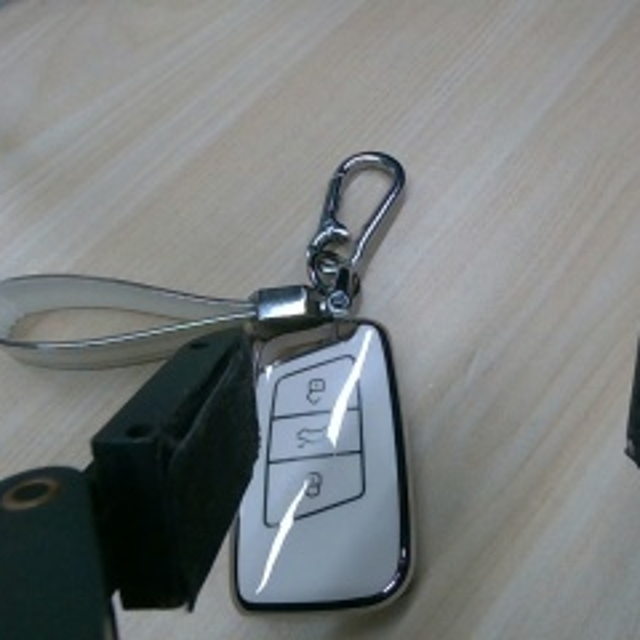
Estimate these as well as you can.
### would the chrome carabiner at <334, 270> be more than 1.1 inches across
no

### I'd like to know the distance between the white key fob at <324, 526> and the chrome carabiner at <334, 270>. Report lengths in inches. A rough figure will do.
3 inches

